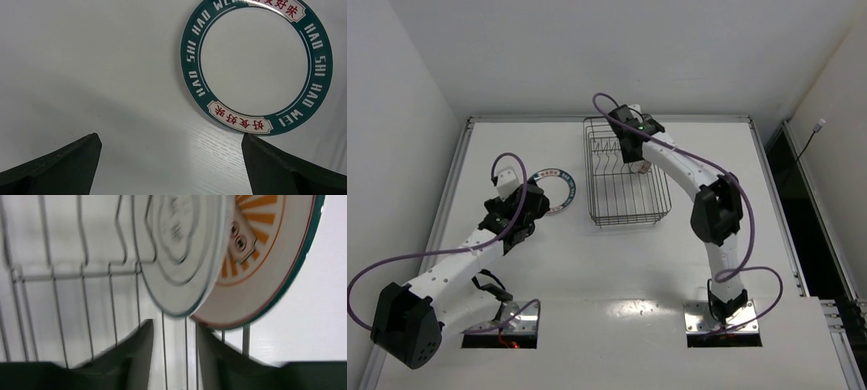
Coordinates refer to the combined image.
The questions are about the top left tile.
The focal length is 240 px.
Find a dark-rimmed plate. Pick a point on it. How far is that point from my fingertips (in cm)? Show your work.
Where the fingertips would meet: pixel (169, 139), depth ≈ 14.9 cm
Dark-rimmed plate: pixel (256, 58), depth ≈ 28.5 cm
Ahead = object depth − fingertip depth = 28.5 − 14.9 = 13.6 cm
Right of the fingertips ≈ 9.7 cm
Down from the fingertips ≈ -7.9 cm
Total distance = √(ahead² + right² + down²) = √(13.6² + 9.7² + (-7.9)²) = 18.5 cm
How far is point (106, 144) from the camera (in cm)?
26.3
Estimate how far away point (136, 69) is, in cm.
27.4
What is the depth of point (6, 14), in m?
0.27
